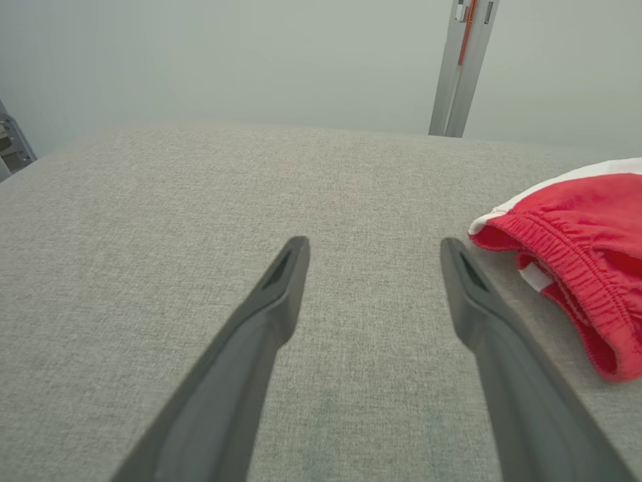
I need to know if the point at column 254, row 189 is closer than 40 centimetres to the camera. Yes
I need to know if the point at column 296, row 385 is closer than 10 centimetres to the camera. No
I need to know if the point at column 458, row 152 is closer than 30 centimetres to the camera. No
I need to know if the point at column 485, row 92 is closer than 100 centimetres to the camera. Yes
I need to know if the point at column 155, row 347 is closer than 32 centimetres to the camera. Yes
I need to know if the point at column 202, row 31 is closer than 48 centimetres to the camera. No
